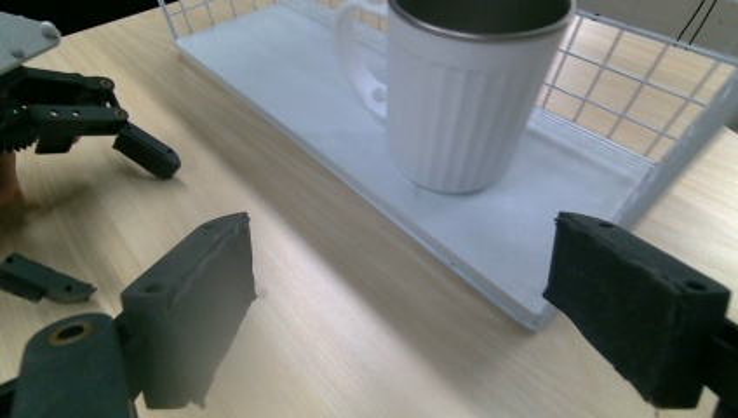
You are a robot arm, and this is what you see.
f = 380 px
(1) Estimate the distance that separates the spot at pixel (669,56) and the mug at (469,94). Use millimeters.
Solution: 321 mm.
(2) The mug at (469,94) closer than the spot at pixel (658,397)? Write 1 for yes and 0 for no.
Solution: 0
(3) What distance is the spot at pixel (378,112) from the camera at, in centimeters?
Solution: 25.2 cm.
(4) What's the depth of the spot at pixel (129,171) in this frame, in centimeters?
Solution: 27.1 cm.
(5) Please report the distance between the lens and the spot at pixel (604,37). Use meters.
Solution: 0.389 m.
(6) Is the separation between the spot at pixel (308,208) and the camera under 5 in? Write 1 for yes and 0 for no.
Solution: 0
